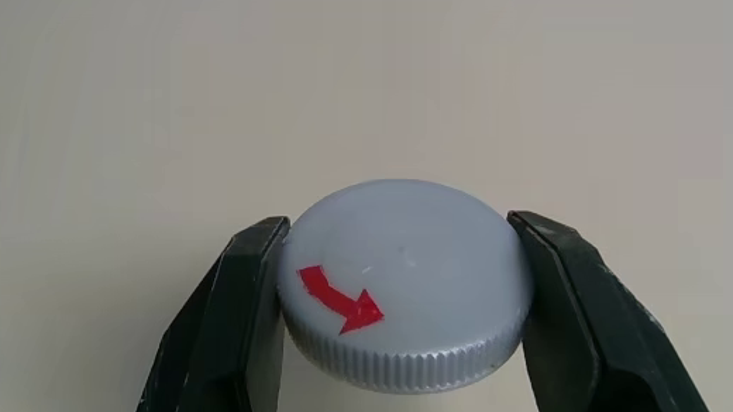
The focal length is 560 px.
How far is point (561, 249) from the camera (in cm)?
10.1
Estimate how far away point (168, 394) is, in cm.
7.7
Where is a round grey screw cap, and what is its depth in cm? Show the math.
Location: (405, 282)
Edges: (278, 287), (530, 287)
Size in pixels = 530 − 278 = 252 px
Real size ≈ 4.7 cm
Distance = focal length × real size / size in pixels = 560 × 4.7 / 252 = 10.4 cm
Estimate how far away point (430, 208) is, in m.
0.116
